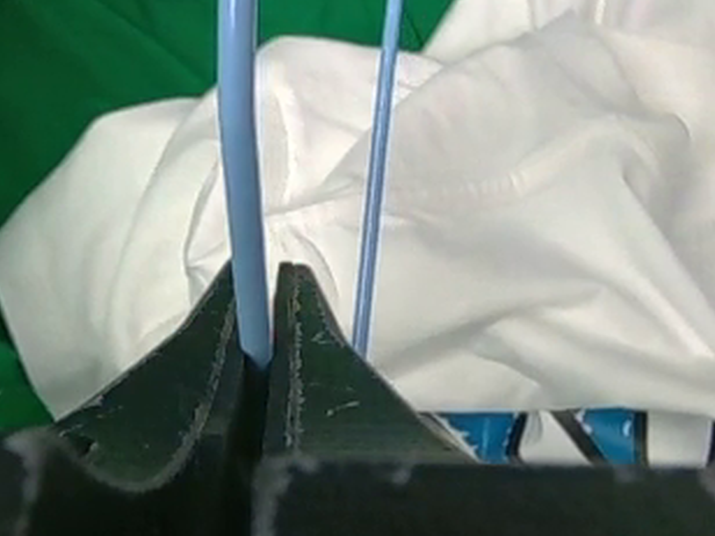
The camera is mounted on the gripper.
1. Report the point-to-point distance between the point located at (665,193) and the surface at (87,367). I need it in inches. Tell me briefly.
Around 9.3 inches.
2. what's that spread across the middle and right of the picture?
crumpled white fabric
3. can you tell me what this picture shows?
a dark gripper with a light blue tube between its jaws is over crumpled white fabric, with a second thin blue tube nearby and green material behind.
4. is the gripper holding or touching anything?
yeah, it looks like it has a light blue tube or rod between its jaws.
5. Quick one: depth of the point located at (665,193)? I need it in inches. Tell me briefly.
13.8 inches from the camera.
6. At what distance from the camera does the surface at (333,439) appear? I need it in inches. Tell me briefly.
Estimated at 3.1 inches.
